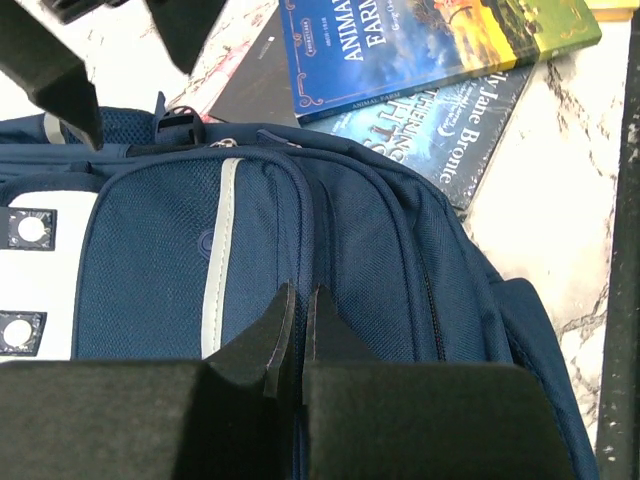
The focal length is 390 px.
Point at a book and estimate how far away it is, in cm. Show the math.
Position in the image: (358, 54)
Opposite edges: (289, 62), (594, 19)
Span in the image = √((594 - 289)² + (62 - 19)²) = 308 px
Real span ≈ 21.3 cm
Distance from the camera = focal length × real span / span in the image = 390 × 21.3 / 308 = 27.0 cm
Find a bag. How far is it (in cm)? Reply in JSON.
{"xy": [163, 240], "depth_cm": 18.3}
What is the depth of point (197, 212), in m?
0.18
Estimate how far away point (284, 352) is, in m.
0.09
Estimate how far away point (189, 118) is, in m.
0.25
